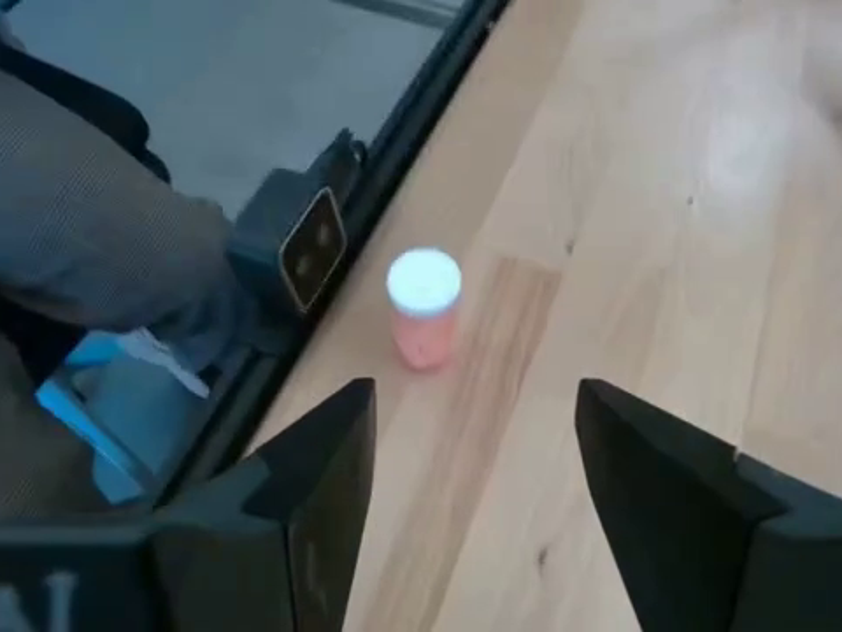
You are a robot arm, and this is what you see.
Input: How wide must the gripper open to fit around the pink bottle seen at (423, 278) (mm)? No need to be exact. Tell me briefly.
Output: roughly 22 millimetres
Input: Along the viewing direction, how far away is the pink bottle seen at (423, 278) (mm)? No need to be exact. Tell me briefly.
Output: About 208 millimetres.
